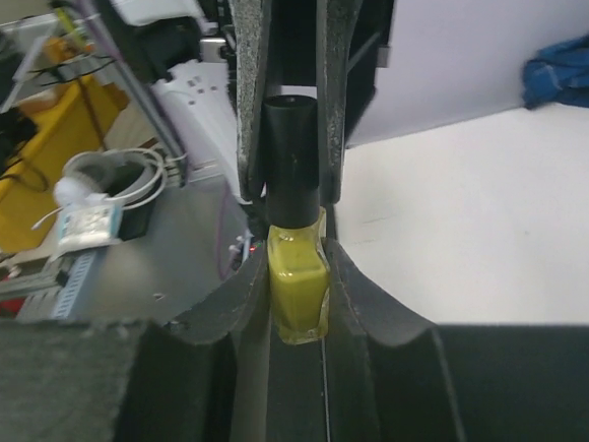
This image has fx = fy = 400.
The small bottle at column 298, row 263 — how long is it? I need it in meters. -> 0.075 meters.
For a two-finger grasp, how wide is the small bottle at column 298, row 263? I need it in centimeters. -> 1.7 centimeters.
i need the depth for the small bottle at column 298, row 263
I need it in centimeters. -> 11.5 centimeters.
